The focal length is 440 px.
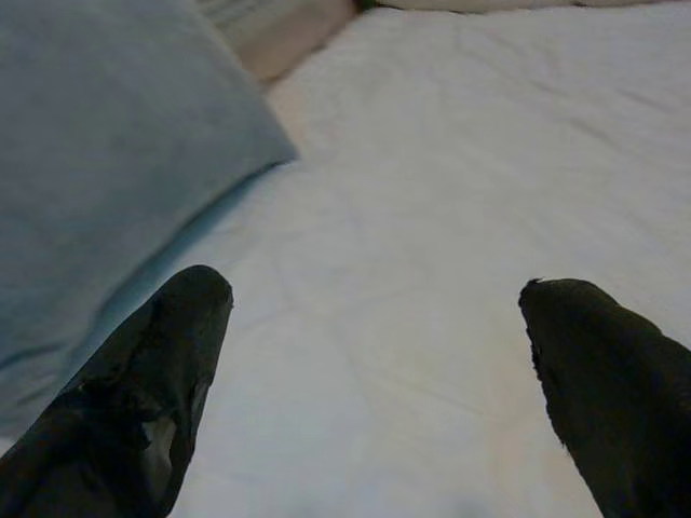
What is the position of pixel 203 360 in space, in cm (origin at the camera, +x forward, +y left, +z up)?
(8.2, 2.7, -2.0)

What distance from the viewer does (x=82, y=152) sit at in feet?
0.98

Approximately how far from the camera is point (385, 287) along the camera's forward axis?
0.34 meters

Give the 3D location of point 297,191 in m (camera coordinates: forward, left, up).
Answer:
(0.456, 0.051, 0.066)

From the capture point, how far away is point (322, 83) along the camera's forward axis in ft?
2.26

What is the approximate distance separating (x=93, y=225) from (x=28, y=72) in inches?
4.12

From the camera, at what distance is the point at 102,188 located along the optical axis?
0.31 meters

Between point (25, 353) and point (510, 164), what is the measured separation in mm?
456

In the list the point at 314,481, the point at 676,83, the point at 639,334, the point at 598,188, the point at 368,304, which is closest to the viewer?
the point at 639,334

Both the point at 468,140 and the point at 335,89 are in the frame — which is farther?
the point at 335,89

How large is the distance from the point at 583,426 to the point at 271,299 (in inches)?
11.20

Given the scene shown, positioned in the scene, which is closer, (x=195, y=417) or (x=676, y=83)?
(x=195, y=417)

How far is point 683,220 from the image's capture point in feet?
1.25

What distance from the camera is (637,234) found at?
1.217 ft

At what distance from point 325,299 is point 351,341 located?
0.05 metres

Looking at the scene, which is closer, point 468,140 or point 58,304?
point 58,304

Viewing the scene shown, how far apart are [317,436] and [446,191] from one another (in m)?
0.27

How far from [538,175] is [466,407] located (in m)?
0.28

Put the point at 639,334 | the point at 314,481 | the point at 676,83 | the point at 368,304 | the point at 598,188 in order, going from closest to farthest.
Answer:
1. the point at 639,334
2. the point at 314,481
3. the point at 368,304
4. the point at 598,188
5. the point at 676,83

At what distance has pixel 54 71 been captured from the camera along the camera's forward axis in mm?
294

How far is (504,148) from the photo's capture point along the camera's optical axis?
1.620 feet

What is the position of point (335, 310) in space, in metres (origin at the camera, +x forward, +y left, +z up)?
(0.330, 0.008, -0.042)

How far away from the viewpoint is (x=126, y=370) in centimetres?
6.4
